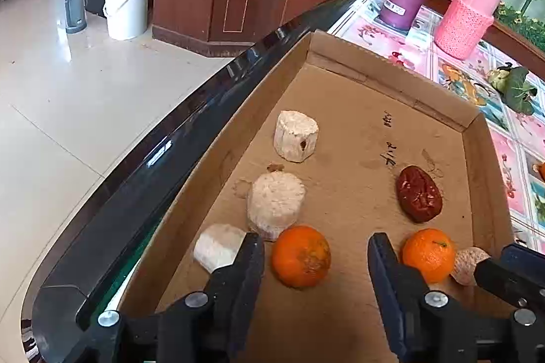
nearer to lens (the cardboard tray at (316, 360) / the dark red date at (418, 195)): cardboard tray
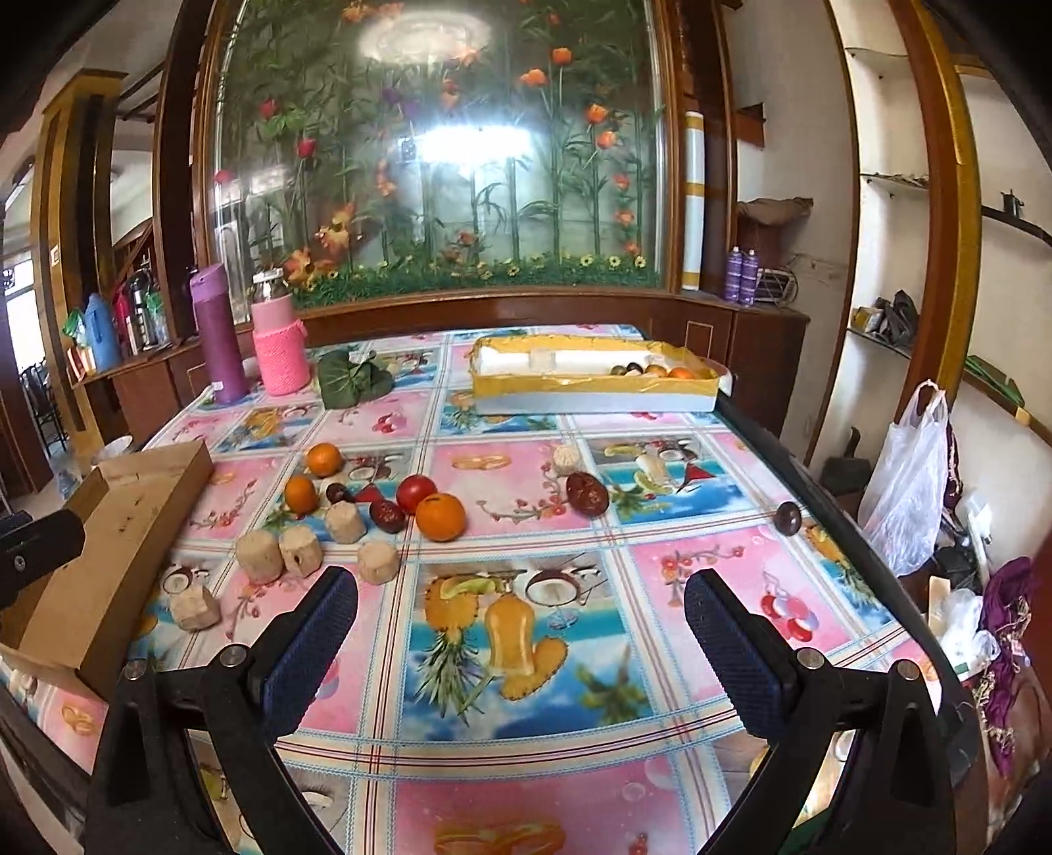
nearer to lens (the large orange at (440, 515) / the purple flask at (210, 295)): large orange
